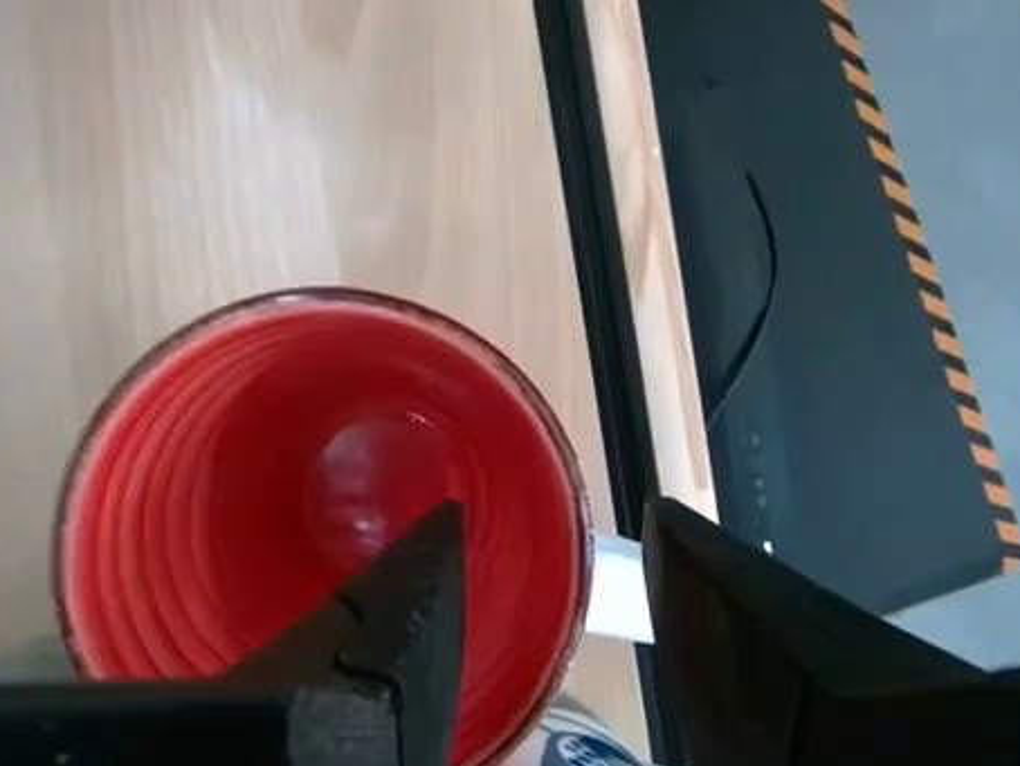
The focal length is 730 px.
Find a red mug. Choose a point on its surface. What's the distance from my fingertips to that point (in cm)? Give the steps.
Where the fingertips would meet: at (562, 531), depth: about 10.9 cm
Red mug: at (192, 542), depth: about 14.8 cm
Forward = object depth - fingertip depth = 14.8 - 10.9 = 3.9 cm
Right of the fingertips: about -7.2 cm
Down from the fingertips: about 0.9 cm
Total distance = sqrt(forward^2 + right^2 + down^2) = sqrt(3.9^2 + (-7.2)^2 + 0.9^2) = 8.2 cm
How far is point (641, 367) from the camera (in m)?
0.26
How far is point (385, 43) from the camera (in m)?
0.23
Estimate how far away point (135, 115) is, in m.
0.22
